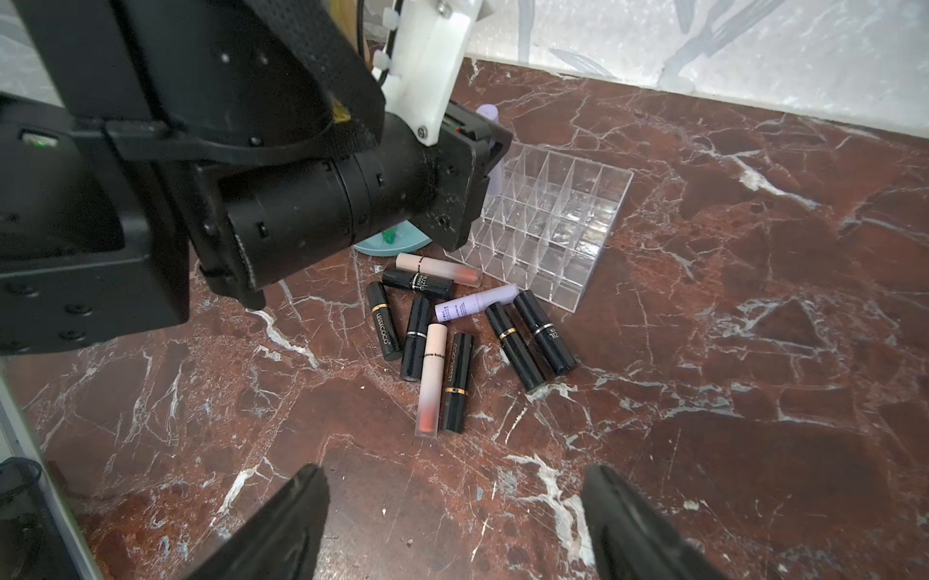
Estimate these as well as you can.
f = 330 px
For alignment with the lilac tube at x=469, y=305, the direction of travel is right.
For alignment with the pale pink tube at x=433, y=363, the direction of travel is left.
The arm's lateral step to align the jaws with the organizer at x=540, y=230 is eight centimetres to the right.
The approach-axis offset between the TCP and the lilac tube at x=469, y=305 is twenty-one centimetres.
The scene depth at the pale pink tube at x=433, y=363 is twenty-nine centimetres.
Only counting the approach direction, the organizer is forward of the fingertip plane by twenty-five centimetres.
